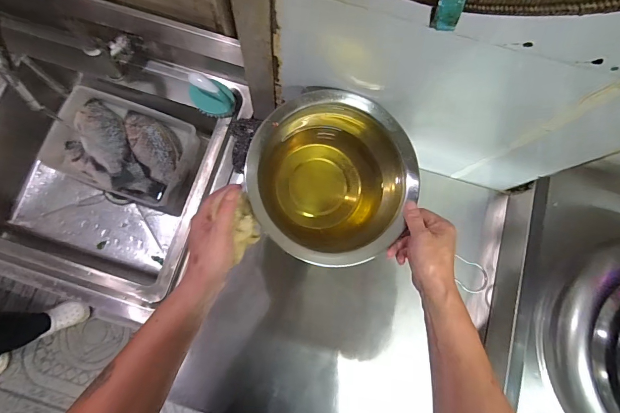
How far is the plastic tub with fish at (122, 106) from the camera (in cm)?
93.6
